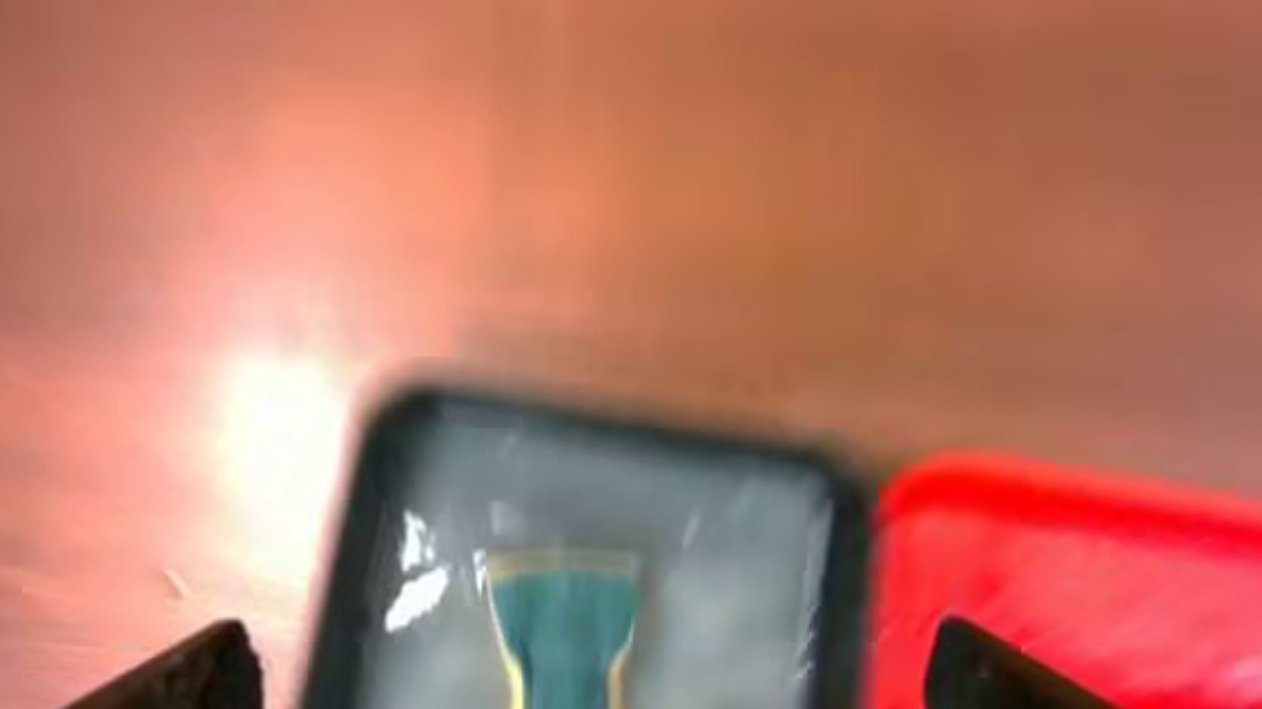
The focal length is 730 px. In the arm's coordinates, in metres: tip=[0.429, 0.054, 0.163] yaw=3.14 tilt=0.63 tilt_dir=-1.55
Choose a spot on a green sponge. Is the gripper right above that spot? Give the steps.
Green sponge: pixel (560, 591)
Spot straight below the gripper: (597, 576)
Error right in the picture ~ -0.013 m
Error up in the picture ~ -0.006 m
Picture right, in the arm's axes = (cos(yaw), sin(yaw)) = (cos(3.14), sin(3.14)) = (-1.000, 0.002)
Picture up, in the arm's axes = (-sin(yaw), cos(yaw)) = (-0.002, -1.000)
Move = error right * picture right + error up * picture up = -0.013 * (-1.000, 0.002) + (-0.006) * (-0.002, -1.000) = (0.013, 0.006) m
Goal = tip + move = (0.429, 0.054) + (0.013, 0.006) = (0.442, 0.060) m
Length of the move = sqrt(0.013**2 + 0.006**2) = 0.014 m
Lined up (within 0.02 m)? 0.014 < 0.02, so yes
